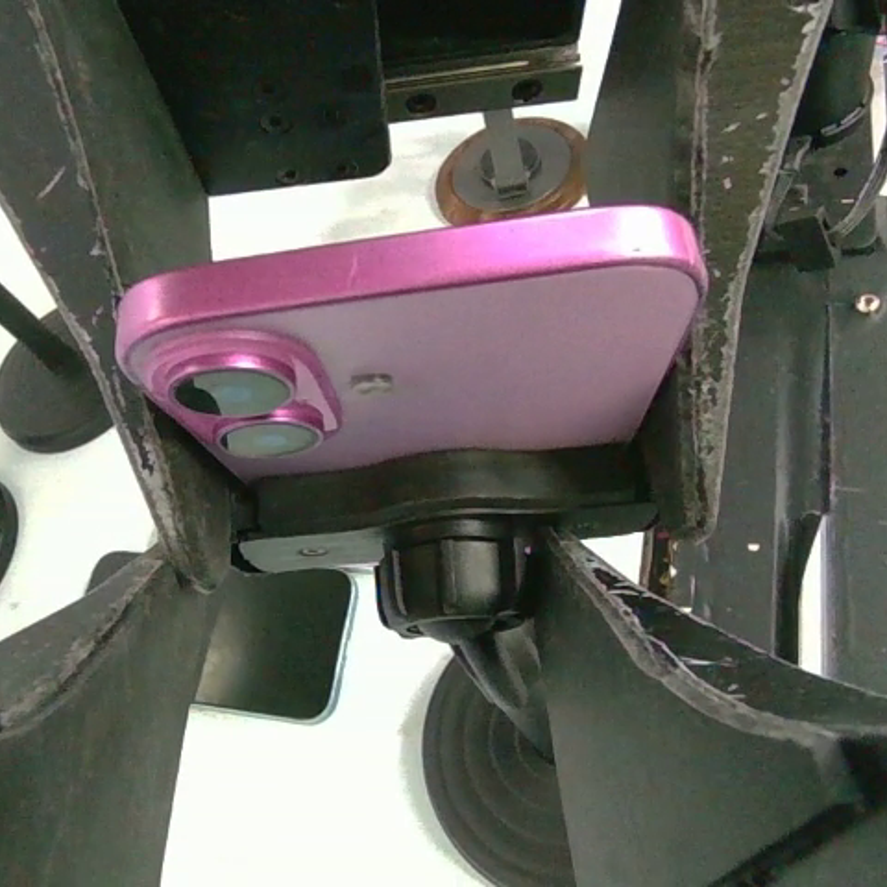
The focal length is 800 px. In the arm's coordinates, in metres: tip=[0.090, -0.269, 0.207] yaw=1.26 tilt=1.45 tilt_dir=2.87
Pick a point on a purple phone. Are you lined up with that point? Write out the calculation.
Purple phone: pixel (344, 355)
Where the gripper would land if lowered vertically: (373, 539)
Gap right in the picture ≈ 0.016 m, ignoring height (the point only appears left of the landing spot because of the viewpoint)
Gap up in the picture ≈ -0.004 m
Picture right, in the arm's axes = (cos(yaw), sin(yaw)) = (cos(1.26), sin(1.26)) = (0.306, 0.952)
Picture up, in the arm's axes = (-sin(yaw), cos(yaw)) = (-0.952, 0.306)
Move = gap right × picture right + gap up × picture up = 0.016 × (0.306, 0.952) + (-0.004) × (-0.952, 0.306) = (0.009, 0.014) m
New position = tip + move = (0.090, -0.269) + (0.009, 0.014) = (0.099, -0.255) m
Length of the move = √(0.009² + 0.014²) = 0.017 m
Lined up (within 0.02 m)? 0.017 < 0.02, so yes
